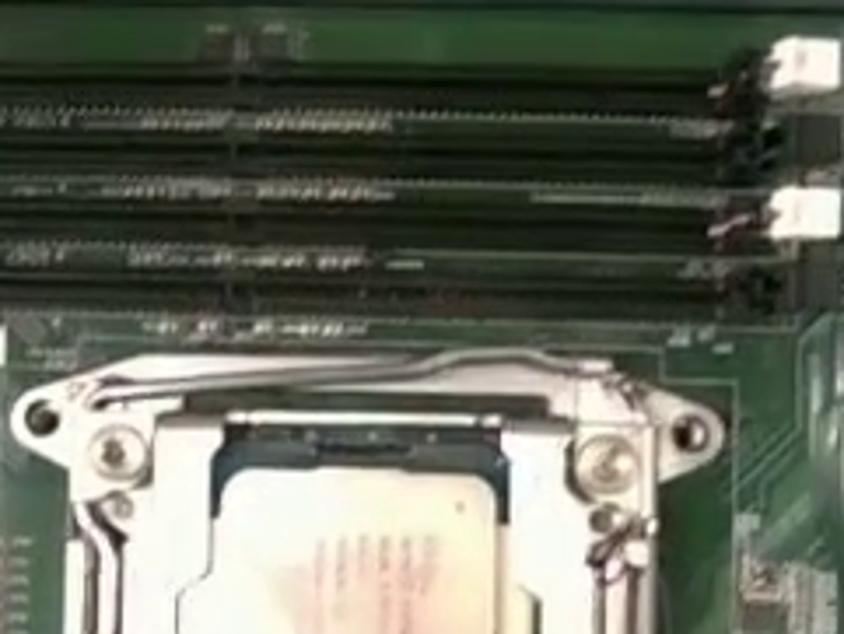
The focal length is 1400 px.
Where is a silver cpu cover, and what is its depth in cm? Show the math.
Location: (590, 621)
Endpoints: (68, 613), (656, 624)
Size in pixels = sqrt((656 - 68)^2 + (624 - 613)^2) = 588 px
Physical size ≈ 8.3 cm
Depth = focal length * physical size / size in pixels = 1400 * 8.3 / 588 = 19.8 cm
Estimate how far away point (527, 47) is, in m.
0.203
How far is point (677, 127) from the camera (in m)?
0.202
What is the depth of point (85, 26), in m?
0.208
